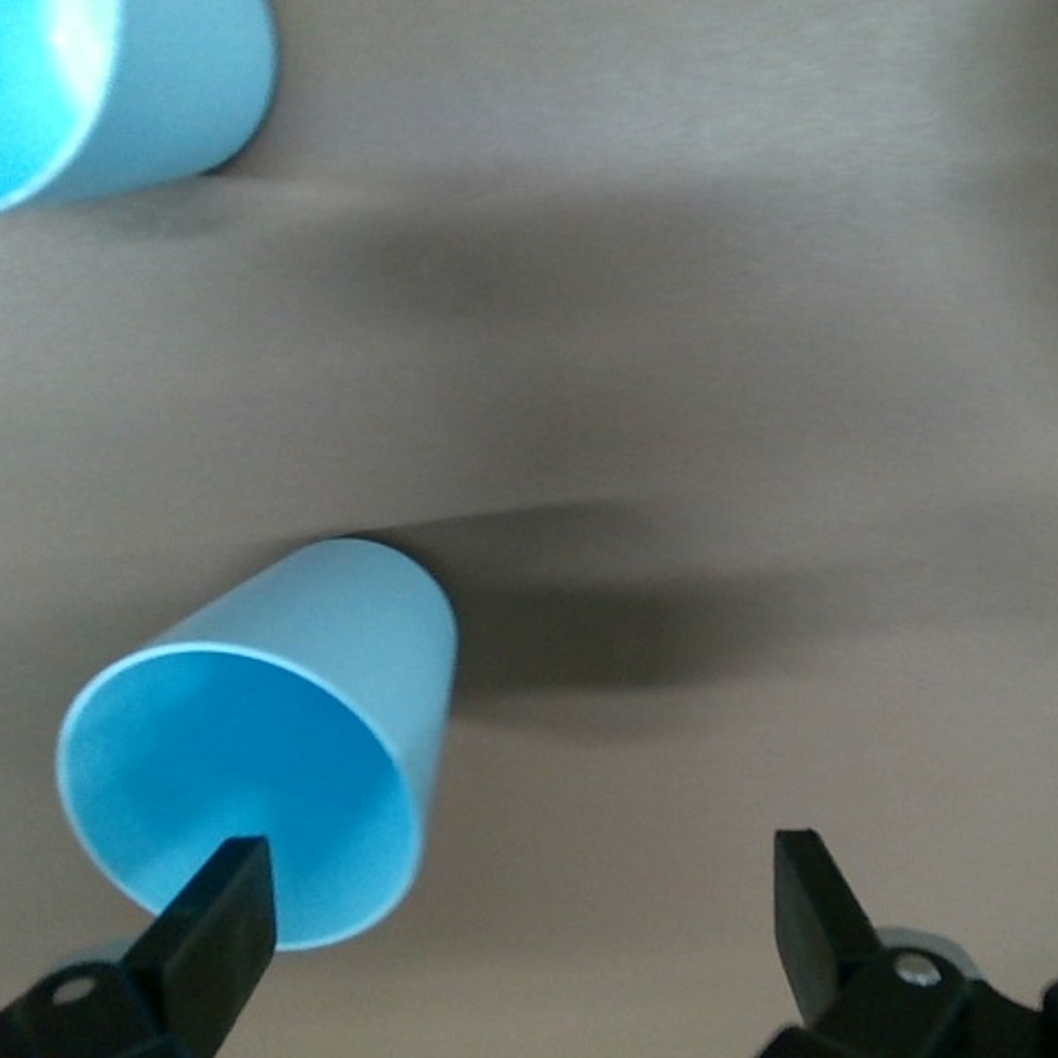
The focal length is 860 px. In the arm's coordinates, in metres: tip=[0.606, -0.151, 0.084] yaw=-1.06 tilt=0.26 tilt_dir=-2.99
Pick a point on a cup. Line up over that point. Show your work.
Cup: at (281, 717)
Where the gripper would land: (571, 625)
Error right in the image ≈ -0.080 m
Error up in the image ≈ -0.017 m
Image right, in the arm's axes = (cos(yaw), sin(yaw)) = (cos(-1.06), sin(-1.06)) = (0.489, -0.872)
Image up, in the arm's axes = (-sin(yaw), cos(yaw)) = (0.872, 0.489)
Move = error right · image right + error up · image up = -0.080 · (0.489, -0.872) + (-0.017) · (0.872, 0.489) = (-0.054, 0.061) m
Goal = tip + move = (0.606, -0.151) + (-0.054, 0.061) = (0.552, -0.090) m
Distance to move = √((-0.054)² + 0.061²) = 0.081 m
Already lined up (within 0.02 m)? 0.081 ≥ 0.02, so no
